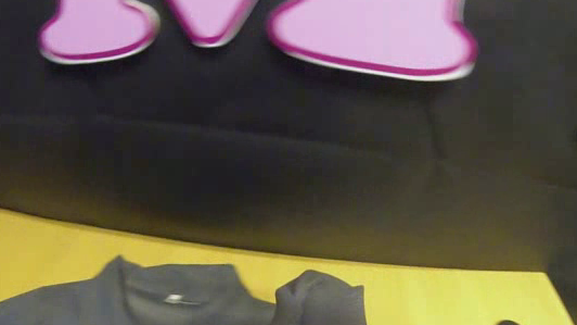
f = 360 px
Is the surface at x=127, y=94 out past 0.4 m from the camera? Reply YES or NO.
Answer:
NO
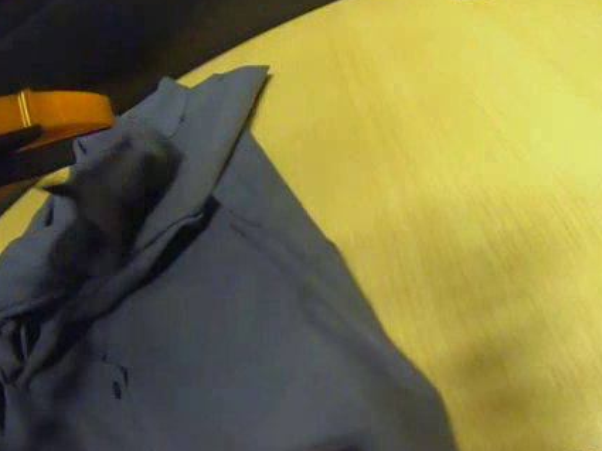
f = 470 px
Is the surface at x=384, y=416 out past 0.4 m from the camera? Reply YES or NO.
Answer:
NO
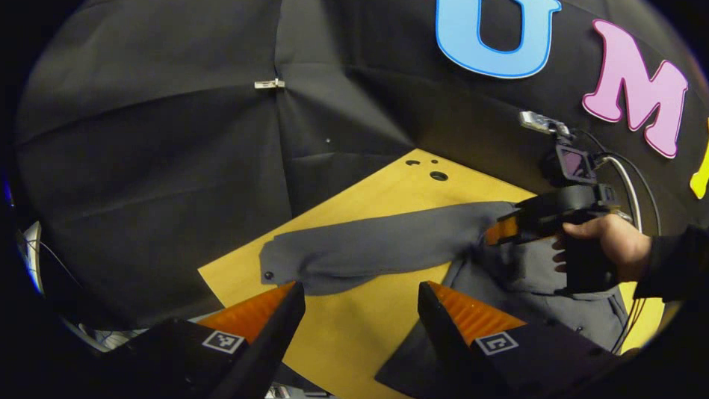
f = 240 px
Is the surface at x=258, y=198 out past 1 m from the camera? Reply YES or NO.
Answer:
NO
